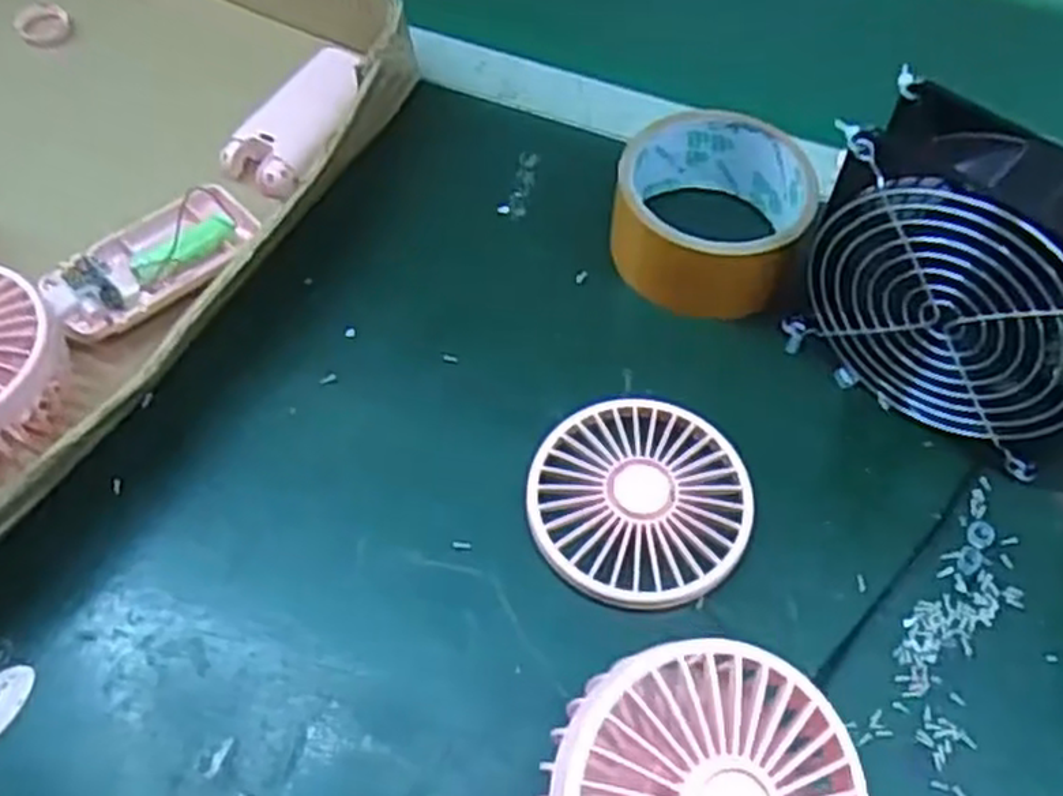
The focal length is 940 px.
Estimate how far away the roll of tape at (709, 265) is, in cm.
43.6
